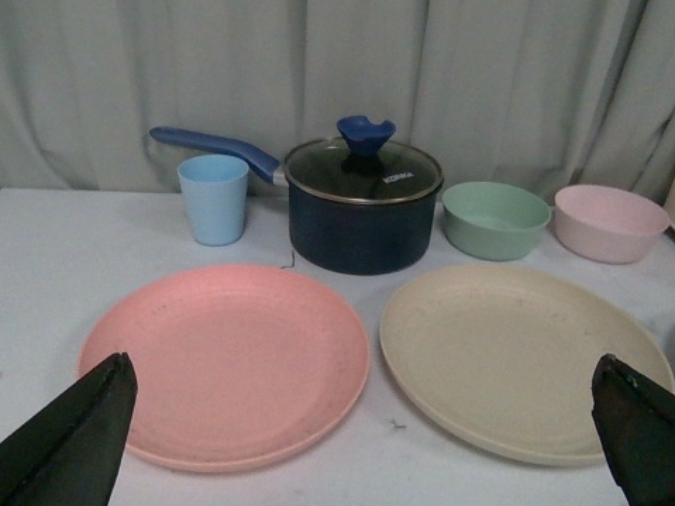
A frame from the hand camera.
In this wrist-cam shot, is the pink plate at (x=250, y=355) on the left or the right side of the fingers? Left.
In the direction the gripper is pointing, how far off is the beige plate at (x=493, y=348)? 29.2 centimeters.
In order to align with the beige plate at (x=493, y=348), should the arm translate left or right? Right.
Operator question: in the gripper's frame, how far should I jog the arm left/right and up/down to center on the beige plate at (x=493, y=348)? Right 15.7 centimeters, down 25.1 centimeters.
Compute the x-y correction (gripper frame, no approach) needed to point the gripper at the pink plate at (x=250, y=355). Left 5.1 centimeters, down 24.8 centimeters.
